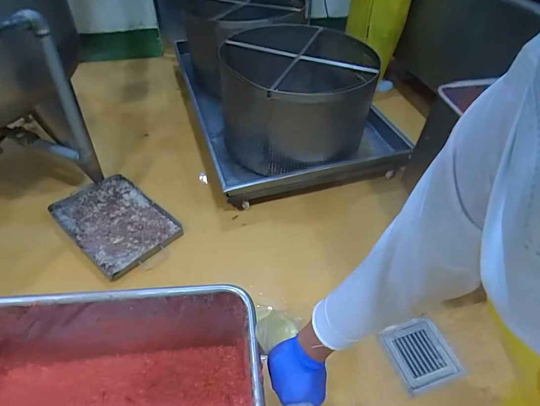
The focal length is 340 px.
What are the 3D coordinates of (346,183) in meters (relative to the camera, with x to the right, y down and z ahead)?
(0.432, -0.107, 1.883)

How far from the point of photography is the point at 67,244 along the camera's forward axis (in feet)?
5.340

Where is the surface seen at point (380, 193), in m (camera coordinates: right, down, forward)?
(0.613, -0.053, 1.859)

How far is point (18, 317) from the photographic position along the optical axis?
0.647 meters

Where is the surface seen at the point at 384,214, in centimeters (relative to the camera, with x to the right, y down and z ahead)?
(59.7, 5.8, 174.9)

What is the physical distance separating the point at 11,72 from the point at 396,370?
5.858 feet

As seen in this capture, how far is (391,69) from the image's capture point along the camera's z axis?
260.1 centimetres

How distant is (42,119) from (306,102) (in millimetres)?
1169

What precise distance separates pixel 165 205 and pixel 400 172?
172.1 centimetres

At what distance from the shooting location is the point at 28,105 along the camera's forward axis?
1385mm

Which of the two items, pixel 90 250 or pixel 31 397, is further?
pixel 90 250

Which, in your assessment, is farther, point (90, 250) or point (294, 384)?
point (90, 250)

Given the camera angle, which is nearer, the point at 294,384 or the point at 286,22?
the point at 294,384

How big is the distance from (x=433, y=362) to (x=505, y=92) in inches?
52.08

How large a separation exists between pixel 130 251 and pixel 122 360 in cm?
78.0

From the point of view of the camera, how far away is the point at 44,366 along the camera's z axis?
0.810 metres

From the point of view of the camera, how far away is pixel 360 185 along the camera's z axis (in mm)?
1886

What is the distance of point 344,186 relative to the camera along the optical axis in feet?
6.181

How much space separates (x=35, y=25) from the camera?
1.127m

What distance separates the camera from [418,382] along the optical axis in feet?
4.052

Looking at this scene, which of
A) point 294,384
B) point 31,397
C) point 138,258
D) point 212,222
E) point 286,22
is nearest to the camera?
point 294,384

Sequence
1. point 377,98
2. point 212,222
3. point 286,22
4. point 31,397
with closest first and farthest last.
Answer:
point 31,397 → point 212,222 → point 286,22 → point 377,98

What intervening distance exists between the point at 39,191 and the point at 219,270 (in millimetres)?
1101
